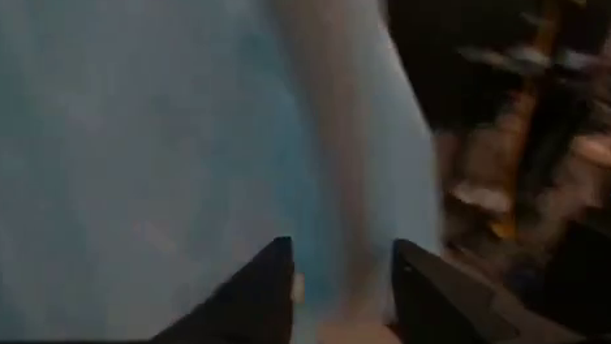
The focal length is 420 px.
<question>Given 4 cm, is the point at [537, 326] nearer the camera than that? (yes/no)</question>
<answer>No.</answer>
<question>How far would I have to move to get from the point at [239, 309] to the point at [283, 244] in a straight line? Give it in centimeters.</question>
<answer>Taking depth into account, the point at [239, 309] and the point at [283, 244] are 3.5 cm apart.</answer>
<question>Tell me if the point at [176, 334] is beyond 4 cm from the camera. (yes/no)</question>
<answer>Yes.</answer>
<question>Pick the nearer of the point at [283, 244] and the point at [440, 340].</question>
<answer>The nearer to the camera, of the point at [283, 244] and the point at [440, 340], is the point at [440, 340].</answer>
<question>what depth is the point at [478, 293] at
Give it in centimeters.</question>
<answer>The camera sees the point at [478, 293] at a depth of 7.1 cm.</answer>
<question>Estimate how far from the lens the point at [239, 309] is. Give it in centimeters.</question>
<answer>The point at [239, 309] has a depth from the camera of 6.6 cm.</answer>
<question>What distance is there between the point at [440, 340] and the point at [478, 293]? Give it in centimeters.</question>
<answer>As the crow flies, the point at [440, 340] to the point at [478, 293] is 1.1 cm.</answer>
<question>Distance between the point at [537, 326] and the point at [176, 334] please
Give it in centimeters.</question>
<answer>The actual distance between the point at [537, 326] and the point at [176, 334] is close to 5.3 cm.</answer>
